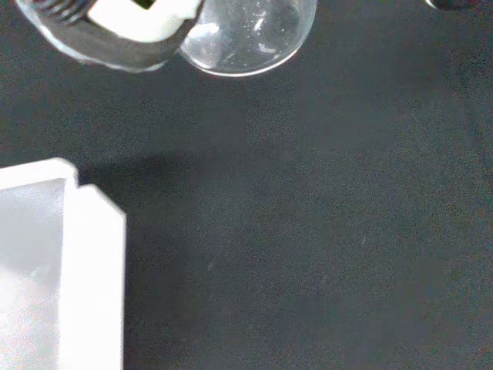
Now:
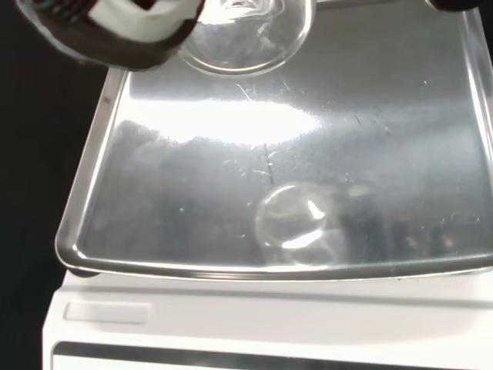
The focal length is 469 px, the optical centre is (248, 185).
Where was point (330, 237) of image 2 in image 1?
out of view
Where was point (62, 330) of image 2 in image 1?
out of view
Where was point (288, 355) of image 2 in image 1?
out of view
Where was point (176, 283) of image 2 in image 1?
out of view
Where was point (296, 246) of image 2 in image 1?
out of view
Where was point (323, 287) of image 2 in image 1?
out of view
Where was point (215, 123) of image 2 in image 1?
out of view
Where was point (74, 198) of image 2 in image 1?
out of view
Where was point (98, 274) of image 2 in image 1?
out of view
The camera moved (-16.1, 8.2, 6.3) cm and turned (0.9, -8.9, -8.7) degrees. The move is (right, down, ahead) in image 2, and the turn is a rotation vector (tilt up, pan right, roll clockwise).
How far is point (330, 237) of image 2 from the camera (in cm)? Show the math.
Match in image 1: out of view, so can't triangulate
Depth ≈ 18.6 cm
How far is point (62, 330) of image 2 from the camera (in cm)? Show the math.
Match in image 1: out of view, so can't triangulate
Depth ≈ 20.5 cm
